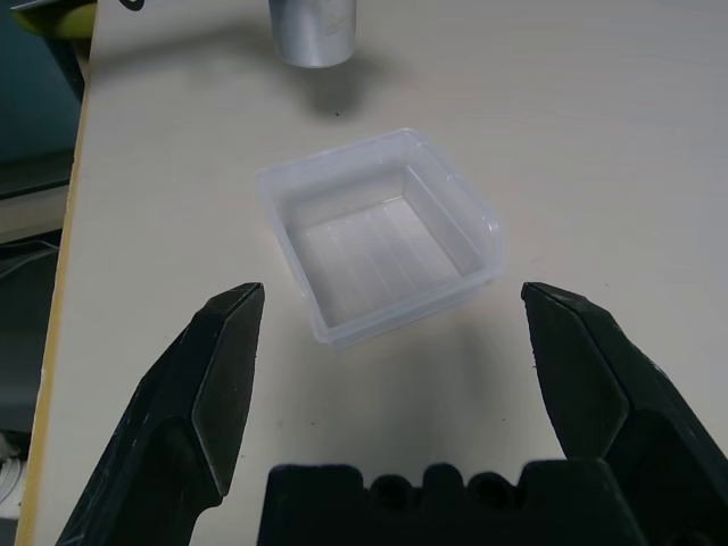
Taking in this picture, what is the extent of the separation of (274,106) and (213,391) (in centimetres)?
33.2

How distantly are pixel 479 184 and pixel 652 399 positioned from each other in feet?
0.75

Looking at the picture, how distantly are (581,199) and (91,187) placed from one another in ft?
1.05

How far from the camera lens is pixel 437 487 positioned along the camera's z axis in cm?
6.4

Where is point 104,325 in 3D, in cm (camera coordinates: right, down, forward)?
(-13.0, 2.5, 22.7)

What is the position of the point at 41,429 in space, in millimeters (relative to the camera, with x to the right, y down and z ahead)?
(-136, 66, 191)

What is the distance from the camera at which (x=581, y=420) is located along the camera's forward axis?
0.09 meters

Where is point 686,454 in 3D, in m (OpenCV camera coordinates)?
(0.051, 0.028, 0.069)

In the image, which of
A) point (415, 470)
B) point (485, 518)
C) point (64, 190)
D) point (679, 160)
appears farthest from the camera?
point (64, 190)

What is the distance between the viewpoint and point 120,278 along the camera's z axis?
24.9cm

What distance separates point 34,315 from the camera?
1.14 m

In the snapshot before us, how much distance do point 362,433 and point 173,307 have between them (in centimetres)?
12.0

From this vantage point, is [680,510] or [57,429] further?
[57,429]

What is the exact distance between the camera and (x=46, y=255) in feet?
4.20

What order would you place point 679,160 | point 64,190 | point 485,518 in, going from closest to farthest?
point 485,518, point 679,160, point 64,190

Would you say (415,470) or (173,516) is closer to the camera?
(173,516)

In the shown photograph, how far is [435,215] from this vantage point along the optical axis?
26.9 cm

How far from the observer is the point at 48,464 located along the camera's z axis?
0.597 ft

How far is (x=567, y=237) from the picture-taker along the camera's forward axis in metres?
0.26

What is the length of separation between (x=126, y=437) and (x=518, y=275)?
21.3 cm

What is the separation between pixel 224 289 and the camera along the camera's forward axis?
244 mm

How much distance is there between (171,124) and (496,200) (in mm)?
258

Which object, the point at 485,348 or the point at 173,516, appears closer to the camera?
the point at 173,516
